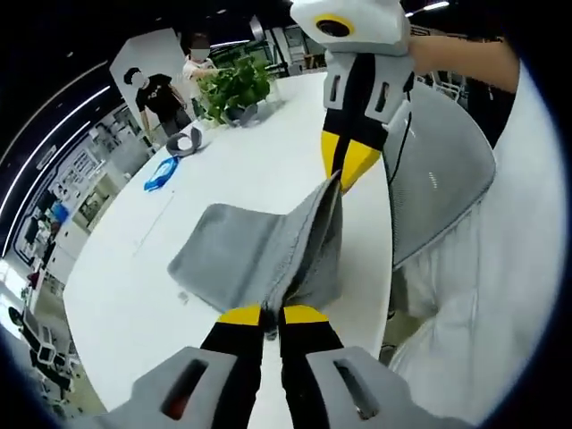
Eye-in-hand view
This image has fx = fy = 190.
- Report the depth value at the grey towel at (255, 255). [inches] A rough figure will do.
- About 12 inches.
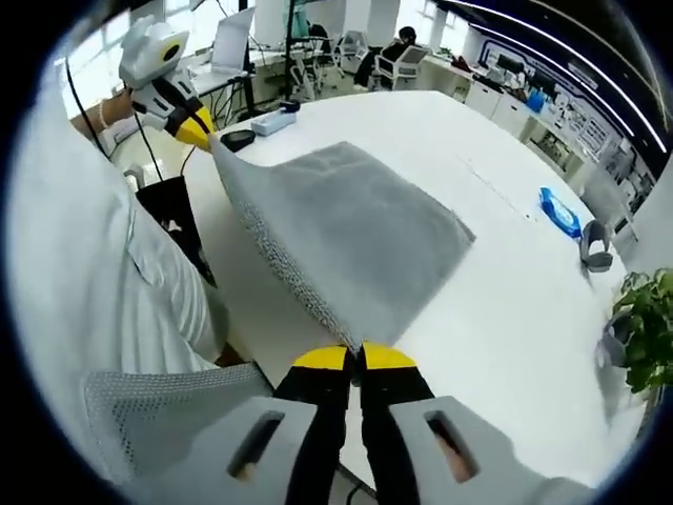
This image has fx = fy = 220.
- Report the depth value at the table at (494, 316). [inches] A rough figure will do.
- About 11 inches.
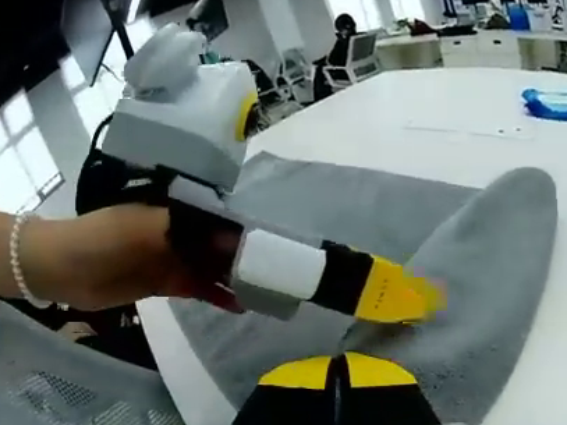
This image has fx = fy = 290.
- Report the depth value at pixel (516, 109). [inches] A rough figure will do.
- About 17 inches.
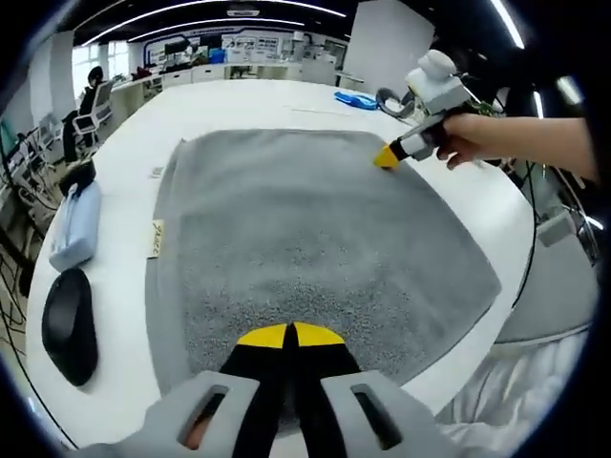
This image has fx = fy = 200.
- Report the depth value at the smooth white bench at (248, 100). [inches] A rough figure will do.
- About 18 inches.
